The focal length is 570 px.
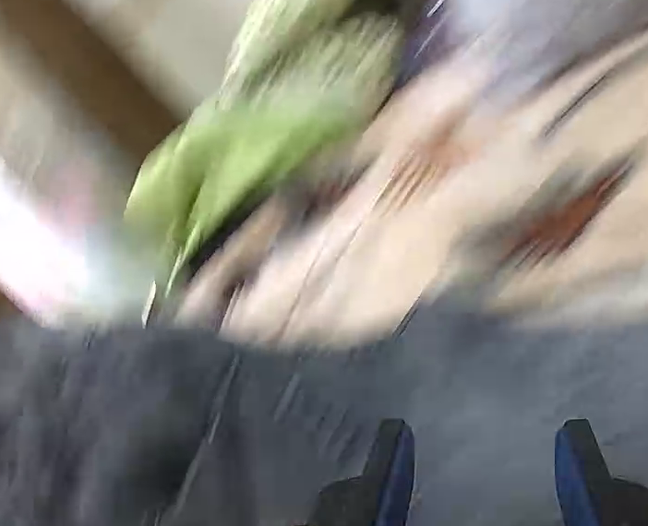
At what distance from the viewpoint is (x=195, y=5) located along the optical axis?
4.088ft

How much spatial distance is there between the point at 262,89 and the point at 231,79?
0.198ft

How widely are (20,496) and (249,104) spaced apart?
572 millimetres

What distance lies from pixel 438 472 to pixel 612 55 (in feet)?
1.284

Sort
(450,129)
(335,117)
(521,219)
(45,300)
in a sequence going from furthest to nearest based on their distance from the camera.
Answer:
(45,300) → (335,117) → (450,129) → (521,219)

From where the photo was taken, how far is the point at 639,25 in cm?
41.1

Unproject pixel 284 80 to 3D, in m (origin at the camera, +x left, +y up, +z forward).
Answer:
(0.060, 0.236, 0.720)

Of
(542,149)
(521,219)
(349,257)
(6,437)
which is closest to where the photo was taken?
(6,437)

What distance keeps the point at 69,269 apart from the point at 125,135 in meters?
0.338

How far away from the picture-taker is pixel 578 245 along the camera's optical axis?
28.9cm

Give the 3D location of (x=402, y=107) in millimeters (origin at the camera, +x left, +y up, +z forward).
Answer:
(-92, 193, 683)

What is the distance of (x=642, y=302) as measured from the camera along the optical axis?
0.222 m

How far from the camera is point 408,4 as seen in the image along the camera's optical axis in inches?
30.74

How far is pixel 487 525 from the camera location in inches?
7.66

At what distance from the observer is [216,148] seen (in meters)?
0.740

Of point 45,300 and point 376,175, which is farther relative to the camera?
point 45,300

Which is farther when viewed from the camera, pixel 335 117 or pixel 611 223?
pixel 335 117

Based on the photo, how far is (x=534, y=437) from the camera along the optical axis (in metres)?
0.207

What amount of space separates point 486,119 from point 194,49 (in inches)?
41.23

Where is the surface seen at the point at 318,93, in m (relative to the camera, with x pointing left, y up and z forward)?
(0.014, 0.209, 0.688)

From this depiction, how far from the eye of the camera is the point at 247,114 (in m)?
0.709

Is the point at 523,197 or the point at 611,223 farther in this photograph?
the point at 523,197

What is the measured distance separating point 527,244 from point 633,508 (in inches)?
10.39
